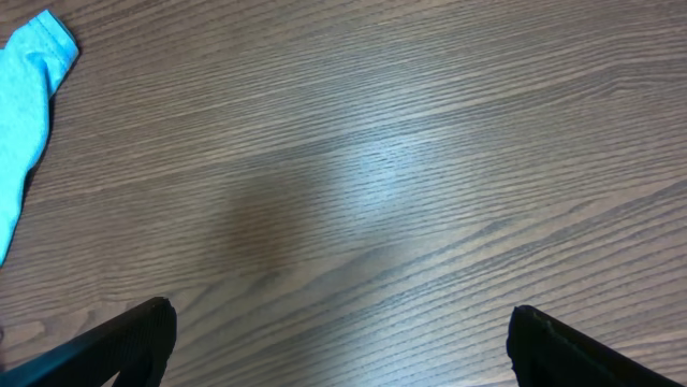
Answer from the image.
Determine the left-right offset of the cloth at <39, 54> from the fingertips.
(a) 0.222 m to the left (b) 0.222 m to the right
(a) 0.222 m to the left
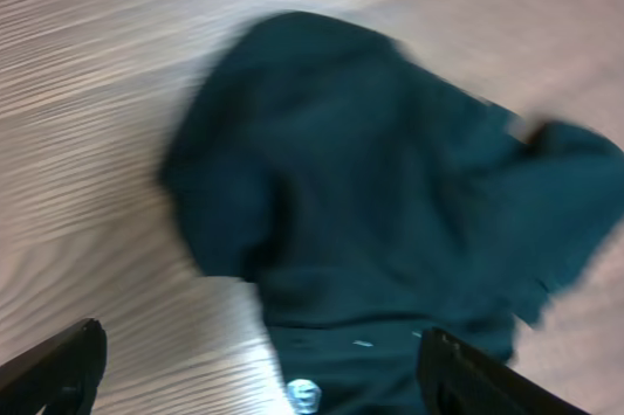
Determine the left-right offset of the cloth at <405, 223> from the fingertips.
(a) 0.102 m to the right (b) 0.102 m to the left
(a) 0.102 m to the right
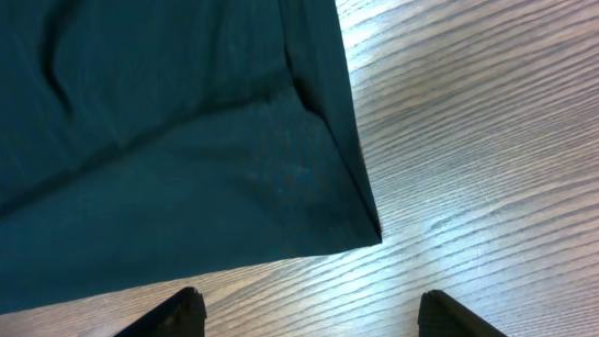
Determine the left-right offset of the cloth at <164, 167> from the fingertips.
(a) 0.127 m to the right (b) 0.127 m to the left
(b) 0.127 m to the left
